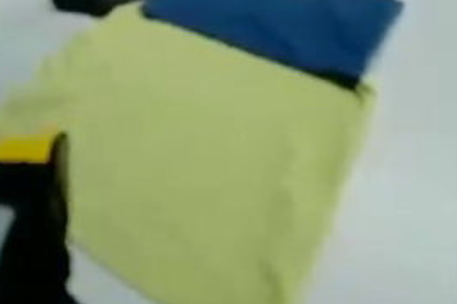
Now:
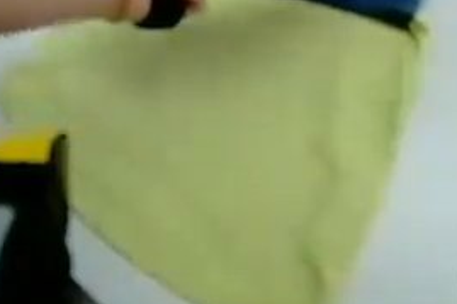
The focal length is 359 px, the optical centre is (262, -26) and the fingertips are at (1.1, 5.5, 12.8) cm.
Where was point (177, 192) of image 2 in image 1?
[151, 216]
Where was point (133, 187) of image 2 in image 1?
[111, 210]
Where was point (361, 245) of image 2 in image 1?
[311, 270]
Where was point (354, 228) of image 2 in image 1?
[304, 256]
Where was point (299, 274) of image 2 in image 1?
[261, 288]
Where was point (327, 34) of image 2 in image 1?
[282, 89]
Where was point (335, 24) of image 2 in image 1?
[289, 81]
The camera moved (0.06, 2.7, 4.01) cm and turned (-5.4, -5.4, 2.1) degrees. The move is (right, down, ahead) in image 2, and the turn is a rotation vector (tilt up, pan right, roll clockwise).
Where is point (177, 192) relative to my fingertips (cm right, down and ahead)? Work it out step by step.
Same point in image 1: (151, 216)
Lens distortion: too large to triangulate
Estimated depth ≈ 18.7 cm
Right of the camera ≈ -5.3 cm
Down from the camera ≈ 13.5 cm
From the fingertips = (right, down, depth) − fingertips = (-5.3, 13.5, 18.7) − (1.1, 5.5, 12.8) = (-6.4, 8.0, 5.9) cm
Would closing now pinch that exact spot? no
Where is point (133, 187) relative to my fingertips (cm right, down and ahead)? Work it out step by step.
Same point in image 1: (111, 210)
Lens distortion: too large to triangulate
Estimated depth ≈ 19.2 cm
Right of the camera ≈ -8.4 cm
Down from the camera ≈ 13.9 cm
From the fingertips = (right, down, depth) − fingertips = (-8.4, 13.9, 19.2) − (1.1, 5.5, 12.8) = (-9.5, 8.4, 6.4) cm
Would closing now pinch that exact spot? no
